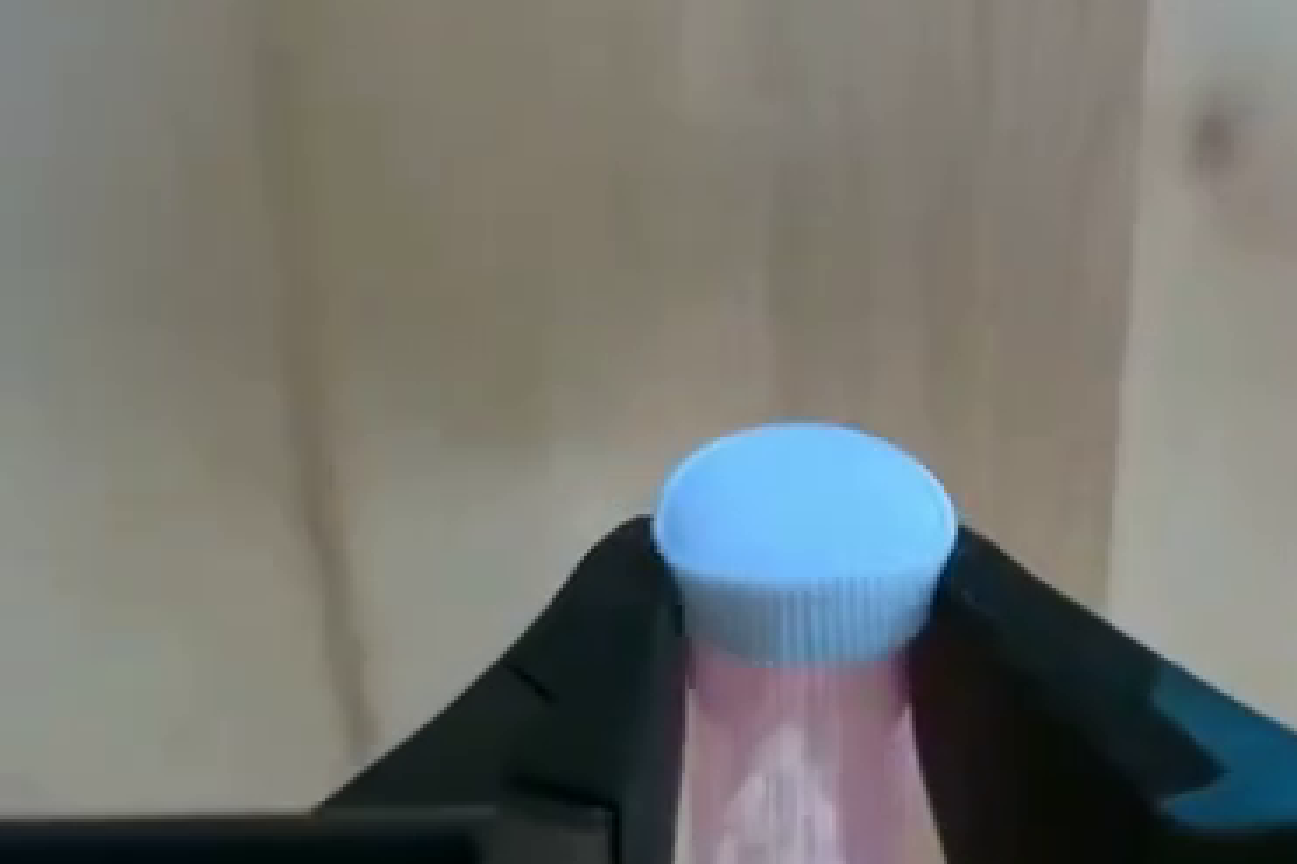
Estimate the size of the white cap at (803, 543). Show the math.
Real size ~ 2.5 cm
Edge pixels: (658, 543), (952, 543)
Size in pixels = 952 - 658 = 294 px
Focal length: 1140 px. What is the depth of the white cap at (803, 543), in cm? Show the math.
Depth = focal length * real size / size in pixels = 1140 * 2.5 / 294 = 9.7 cm
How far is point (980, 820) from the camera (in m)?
0.086
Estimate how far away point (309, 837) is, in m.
0.035
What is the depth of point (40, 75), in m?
0.107
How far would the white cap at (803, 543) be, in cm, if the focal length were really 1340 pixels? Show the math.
Depth = focal length * real size / size in pixels = 1340 * 2.5 / 294 = 11.4 cm
